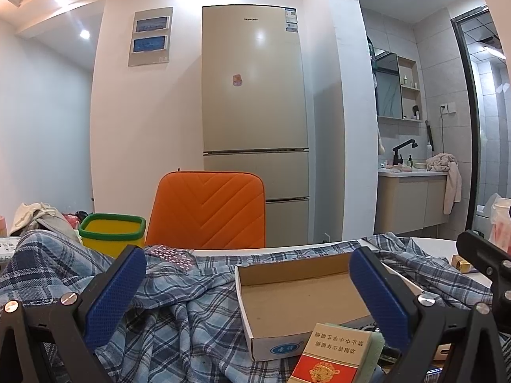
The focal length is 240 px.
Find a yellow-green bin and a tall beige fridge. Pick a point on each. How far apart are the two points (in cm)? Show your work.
Yellow-green bin: pixel (121, 234), depth ≈ 39.6 cm
Tall beige fridge: pixel (254, 98), depth ≈ 113.1 cm
Offset in the image plane ≈ 55.9 cm
Depth offset = 113.1 − 39.6 = 73.5 cm
Straight-line distance = √(offset in the image plane² + depth offset²) = √(55.9² + 73.5²) = 92.3 cm
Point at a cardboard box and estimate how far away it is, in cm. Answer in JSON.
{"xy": [285, 298], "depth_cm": 33.9}
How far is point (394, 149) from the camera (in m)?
1.686
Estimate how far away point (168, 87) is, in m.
1.564
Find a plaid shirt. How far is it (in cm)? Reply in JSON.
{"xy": [178, 359], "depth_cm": 20.7}
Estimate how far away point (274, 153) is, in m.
1.165
